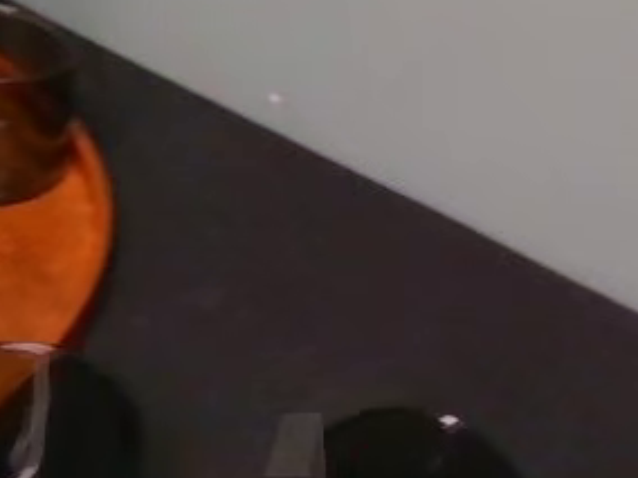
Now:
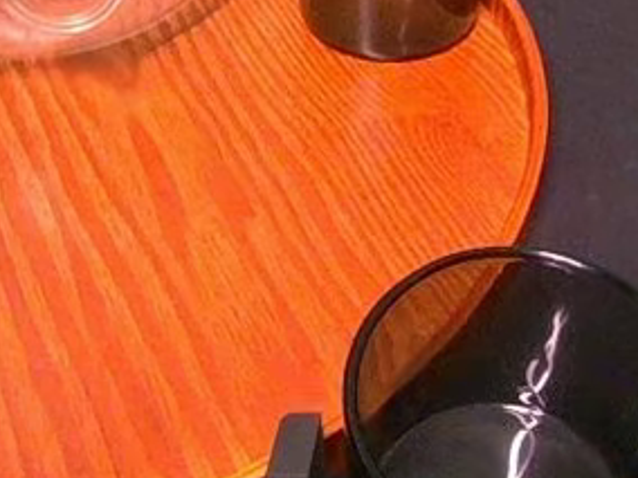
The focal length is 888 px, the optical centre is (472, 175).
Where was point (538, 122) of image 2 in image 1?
[97, 259]
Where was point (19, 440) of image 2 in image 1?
out of view
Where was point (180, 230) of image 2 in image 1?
out of view
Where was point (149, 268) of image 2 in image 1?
out of view
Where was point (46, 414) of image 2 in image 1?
out of view
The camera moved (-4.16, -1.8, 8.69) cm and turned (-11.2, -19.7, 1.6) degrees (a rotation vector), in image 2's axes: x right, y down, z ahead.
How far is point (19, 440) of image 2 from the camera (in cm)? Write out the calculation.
Match in image 1: out of view, so can't triangulate
Depth ≈ 19.9 cm
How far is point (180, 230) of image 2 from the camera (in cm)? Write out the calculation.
Match in image 1: out of view, so can't triangulate
Depth ≈ 24.8 cm
